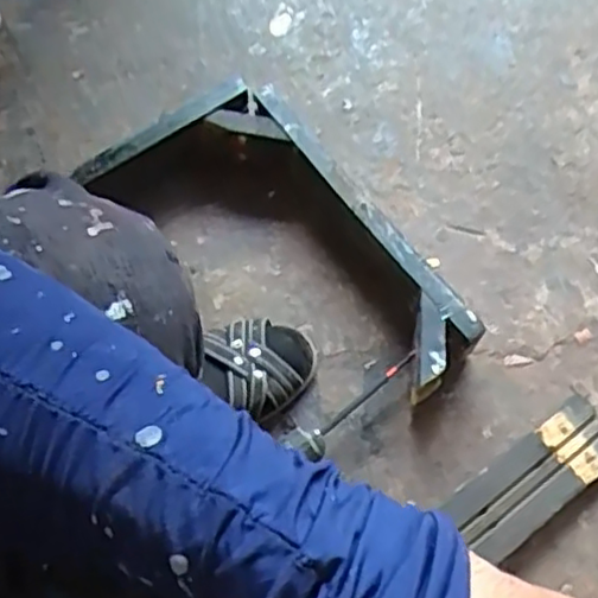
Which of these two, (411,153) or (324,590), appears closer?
(324,590)

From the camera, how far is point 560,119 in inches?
34.85

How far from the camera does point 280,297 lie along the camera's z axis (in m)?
0.809

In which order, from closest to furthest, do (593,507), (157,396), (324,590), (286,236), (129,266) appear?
(324,590)
(157,396)
(129,266)
(593,507)
(286,236)

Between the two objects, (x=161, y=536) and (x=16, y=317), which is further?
(x=16, y=317)

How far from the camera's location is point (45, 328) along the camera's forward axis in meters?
0.214

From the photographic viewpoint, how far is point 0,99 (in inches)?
36.42

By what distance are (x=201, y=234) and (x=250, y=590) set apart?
679 millimetres

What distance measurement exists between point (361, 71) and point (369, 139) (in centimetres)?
9.0

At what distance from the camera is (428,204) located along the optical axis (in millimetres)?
851

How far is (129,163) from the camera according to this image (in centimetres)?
80.4

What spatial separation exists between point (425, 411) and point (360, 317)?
0.116 metres

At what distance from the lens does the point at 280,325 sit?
78.2 cm

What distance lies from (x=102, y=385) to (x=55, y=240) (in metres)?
0.115

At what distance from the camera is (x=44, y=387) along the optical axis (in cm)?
20.1

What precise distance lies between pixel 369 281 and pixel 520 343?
0.164m

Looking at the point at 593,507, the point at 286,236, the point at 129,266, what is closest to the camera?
the point at 129,266

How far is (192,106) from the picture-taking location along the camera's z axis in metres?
0.814

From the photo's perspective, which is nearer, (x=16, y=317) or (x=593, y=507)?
(x=16, y=317)

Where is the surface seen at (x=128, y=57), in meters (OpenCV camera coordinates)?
(-0.203, -0.287, 0.944)

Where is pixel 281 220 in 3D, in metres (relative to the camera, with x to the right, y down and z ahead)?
(-0.019, -0.085, 0.851)

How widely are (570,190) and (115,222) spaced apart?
2.165ft

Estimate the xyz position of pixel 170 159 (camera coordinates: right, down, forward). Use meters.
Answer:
(-0.134, -0.144, 0.815)
